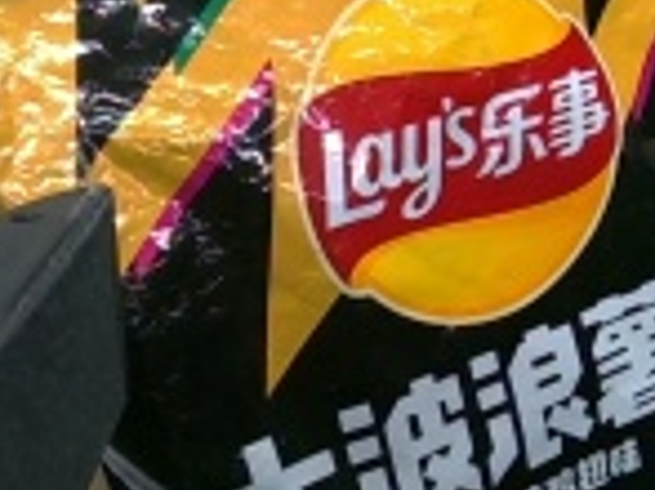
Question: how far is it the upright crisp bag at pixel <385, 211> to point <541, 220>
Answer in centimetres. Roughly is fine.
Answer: The upright crisp bag at pixel <385, 211> and point <541, 220> sit about 3 cm from each other.

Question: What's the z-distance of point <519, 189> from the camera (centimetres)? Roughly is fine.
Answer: The camera is separated from point <519, 189> by 15 cm.

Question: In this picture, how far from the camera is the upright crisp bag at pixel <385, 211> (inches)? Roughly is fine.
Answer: From the viewpoint of this photo, the upright crisp bag at pixel <385, 211> is 6 in away.

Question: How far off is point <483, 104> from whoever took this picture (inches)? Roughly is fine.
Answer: The range from the camera to point <483, 104> is 6 in.

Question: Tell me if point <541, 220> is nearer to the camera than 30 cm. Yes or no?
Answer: yes

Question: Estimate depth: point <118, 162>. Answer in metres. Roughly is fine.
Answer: From the viewpoint of this photo, point <118, 162> is 0.13 m away.

